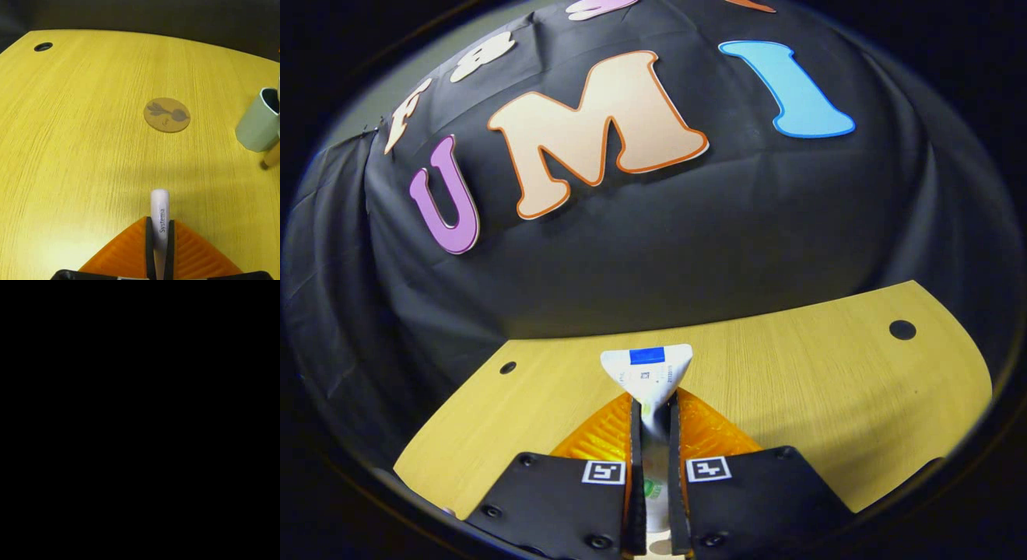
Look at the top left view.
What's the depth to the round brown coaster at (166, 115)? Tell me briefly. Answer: 0.353 meters or so.
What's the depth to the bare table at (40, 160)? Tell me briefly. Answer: 0.258 meters or so.
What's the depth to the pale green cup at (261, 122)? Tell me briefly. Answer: 0.279 meters or so.
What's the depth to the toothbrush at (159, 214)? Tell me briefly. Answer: 0.138 meters or so.
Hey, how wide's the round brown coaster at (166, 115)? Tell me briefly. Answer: The round brown coaster at (166, 115): about 0.082 meters.
